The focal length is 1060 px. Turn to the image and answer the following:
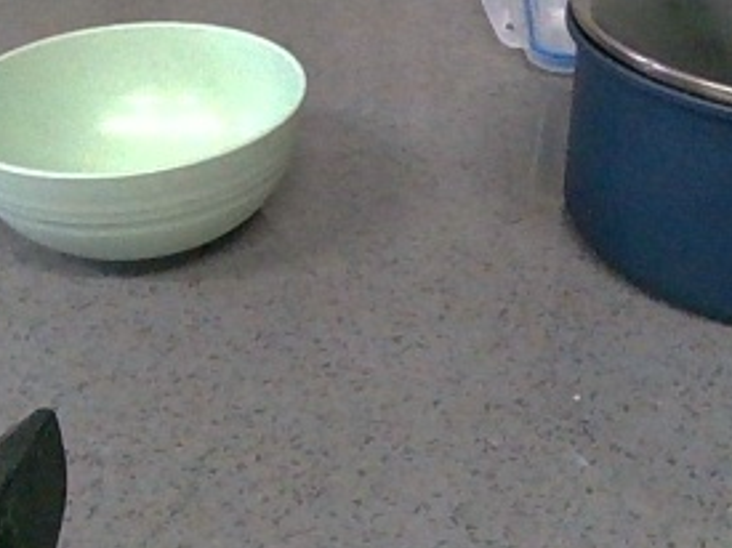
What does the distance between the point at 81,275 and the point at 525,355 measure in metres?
0.167

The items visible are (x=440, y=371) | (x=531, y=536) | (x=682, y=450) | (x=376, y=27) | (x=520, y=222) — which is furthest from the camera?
(x=376, y=27)

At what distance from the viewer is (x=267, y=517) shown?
30.2cm

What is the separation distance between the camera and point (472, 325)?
37.2 centimetres

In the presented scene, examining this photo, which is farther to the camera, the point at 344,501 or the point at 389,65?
the point at 389,65

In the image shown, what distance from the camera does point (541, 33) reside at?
1.808 feet

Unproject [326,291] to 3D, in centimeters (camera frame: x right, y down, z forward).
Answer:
(-1.4, 0.6, 39.0)

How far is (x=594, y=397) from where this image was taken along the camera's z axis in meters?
0.341

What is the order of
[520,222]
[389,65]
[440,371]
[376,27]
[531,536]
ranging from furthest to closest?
[376,27] → [389,65] → [520,222] → [440,371] → [531,536]

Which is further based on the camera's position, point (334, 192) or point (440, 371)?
point (334, 192)

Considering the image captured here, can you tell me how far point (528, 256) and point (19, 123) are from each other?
0.210m

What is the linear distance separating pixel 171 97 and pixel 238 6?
191 mm

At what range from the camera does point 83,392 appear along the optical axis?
0.346 m

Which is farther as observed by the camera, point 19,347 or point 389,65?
point 389,65

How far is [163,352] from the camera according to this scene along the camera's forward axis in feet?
1.187

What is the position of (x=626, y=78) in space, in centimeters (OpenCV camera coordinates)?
(8.6, -6.5, 34.4)

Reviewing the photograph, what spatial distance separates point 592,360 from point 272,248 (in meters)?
0.131

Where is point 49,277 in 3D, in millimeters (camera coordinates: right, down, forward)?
(-117, 1, 398)

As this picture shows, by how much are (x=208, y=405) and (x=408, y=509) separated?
76 mm

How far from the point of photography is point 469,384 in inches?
13.67

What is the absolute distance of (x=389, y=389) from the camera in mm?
345

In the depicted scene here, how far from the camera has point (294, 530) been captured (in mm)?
298

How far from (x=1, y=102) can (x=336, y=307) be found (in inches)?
6.35
